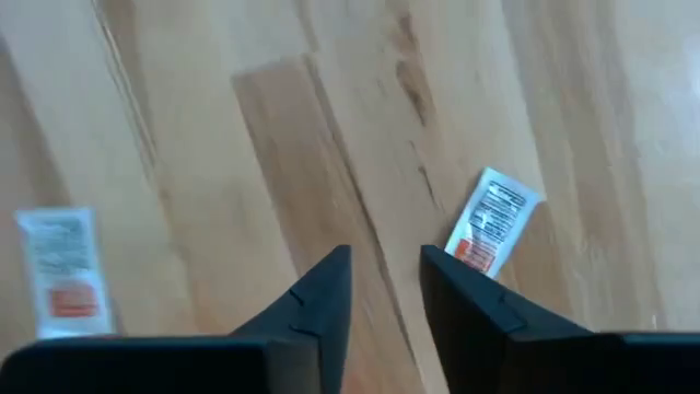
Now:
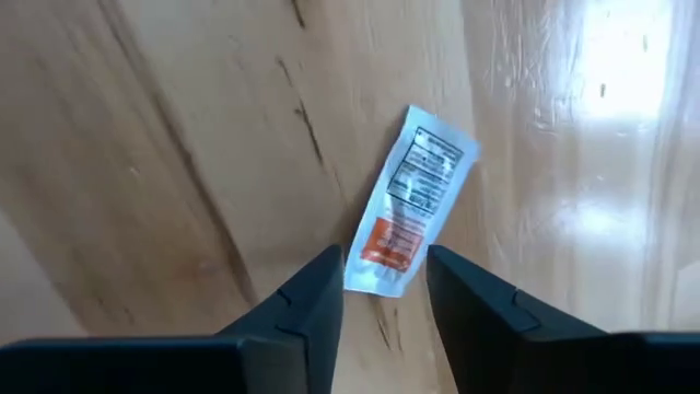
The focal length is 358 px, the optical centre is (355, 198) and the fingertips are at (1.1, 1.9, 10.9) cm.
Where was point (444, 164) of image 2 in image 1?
[511, 207]
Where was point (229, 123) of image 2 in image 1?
[382, 176]
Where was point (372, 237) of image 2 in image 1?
[457, 252]
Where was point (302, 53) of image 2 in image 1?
[423, 138]
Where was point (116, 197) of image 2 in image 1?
[325, 215]
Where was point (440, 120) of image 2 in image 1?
[507, 177]
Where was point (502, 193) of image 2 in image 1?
[571, 227]
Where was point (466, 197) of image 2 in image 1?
[537, 229]
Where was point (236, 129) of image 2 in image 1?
[386, 179]
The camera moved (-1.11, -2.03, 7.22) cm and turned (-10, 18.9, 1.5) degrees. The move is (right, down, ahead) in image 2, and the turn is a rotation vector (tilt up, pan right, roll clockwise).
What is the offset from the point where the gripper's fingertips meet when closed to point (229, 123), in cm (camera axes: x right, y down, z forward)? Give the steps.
Match in image 1: (382, 176)
Lens distortion: small
With the camera's turn undone = (382, 176) rotated by (10, -18.9, -1.5) degrees = (259, 111)
Disparity in x = 259 - 229 = 30 px
Pixels from centre = 259 - 355 = -96 px
Depth = (focal length * move right - pixels from centre * move ahead) / disparity = (358 * (-1.11) - (-96) * 7.22) / 30 = (-397.38 - (-693.12)) / 30 = 295.74 / 30 = 9.9 cm
Right of the camera = (x - centre x) * depth / focal length = (229 - 355) * 9.9 / 358 = -3.5 cm
Down from the camera = (y - centre y) * depth / focal length = (123 - 198) * 9.9 / 358 = -2.1 cm
Offset = (right, down, depth) - fingertips = (-3.5, -2.1, 9.9) - (1.1, 1.9, 10.9) = (-4.6, -4.0, -1.0) cm
Between the fingers? no
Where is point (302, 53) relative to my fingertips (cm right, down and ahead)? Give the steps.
Match in image 1: (423, 138)
Lens distortion: small
With the camera's turn undone = (423, 138) rotated by (10, -18.9, -1.5) degrees = (301, 71)
Disparity in y = 71 - 53 = 18 px
Pixels from centre = 71 - 198 = -127 px
Depth = (focal length * move down - pixels from centre * move ahead) / disparity = (358 * (-2.03) - (-127) * 7.22) / 18 = (-726.74 - (-916.94)) / 18 = 190.2 / 18 = 10.6 cm
Right of the camera = (x - centre x) * depth / focal length = (302 - 355) * 10.6 / 358 = -1.6 cm
Down from the camera = (y - centre y) * depth / focal length = (53 - 198) * 10.6 / 358 = -4.3 cm
Offset = (right, down, depth) - fingertips = (-1.6, -4.3, 10.6) - (1.1, 1.9, 10.9) = (-2.7, -6.2, -0.3) cm
Between the fingers? no
